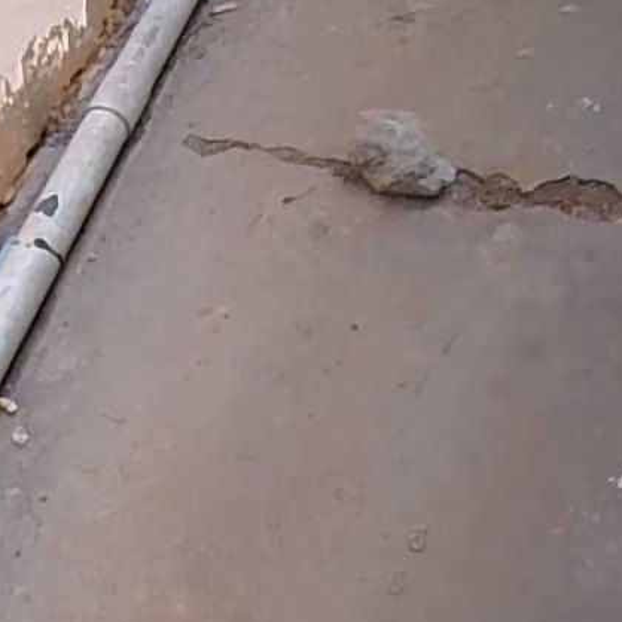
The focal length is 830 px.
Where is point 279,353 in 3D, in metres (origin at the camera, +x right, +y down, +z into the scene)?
(-0.029, 0.039, 0.755)

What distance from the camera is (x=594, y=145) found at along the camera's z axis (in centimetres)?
90.7

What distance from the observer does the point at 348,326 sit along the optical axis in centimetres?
76.3

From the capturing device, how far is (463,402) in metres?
0.712

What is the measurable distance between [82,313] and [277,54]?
46.3cm

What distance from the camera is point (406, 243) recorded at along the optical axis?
0.808 m

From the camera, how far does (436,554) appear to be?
62.7 centimetres

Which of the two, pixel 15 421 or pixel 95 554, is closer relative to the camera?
pixel 95 554

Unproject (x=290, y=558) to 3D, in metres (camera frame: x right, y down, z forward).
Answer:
(-0.015, 0.190, 0.629)

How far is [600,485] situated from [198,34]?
0.726 m

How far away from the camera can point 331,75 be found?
103.5cm

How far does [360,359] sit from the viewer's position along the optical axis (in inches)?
29.43

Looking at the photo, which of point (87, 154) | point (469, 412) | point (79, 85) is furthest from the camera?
point (79, 85)

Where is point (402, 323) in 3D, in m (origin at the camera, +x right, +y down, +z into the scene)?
(0.084, 0.012, 0.760)

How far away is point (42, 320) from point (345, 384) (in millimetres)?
292

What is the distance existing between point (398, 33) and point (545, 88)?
197 mm

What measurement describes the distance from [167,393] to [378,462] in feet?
0.645

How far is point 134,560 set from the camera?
0.632 meters

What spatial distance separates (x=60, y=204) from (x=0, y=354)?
6.76 inches

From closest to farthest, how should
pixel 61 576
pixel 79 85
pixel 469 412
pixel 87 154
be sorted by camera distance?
pixel 61 576
pixel 469 412
pixel 87 154
pixel 79 85

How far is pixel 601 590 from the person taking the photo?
1.964 ft

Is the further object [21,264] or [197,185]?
[197,185]

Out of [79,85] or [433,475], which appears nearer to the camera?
[433,475]
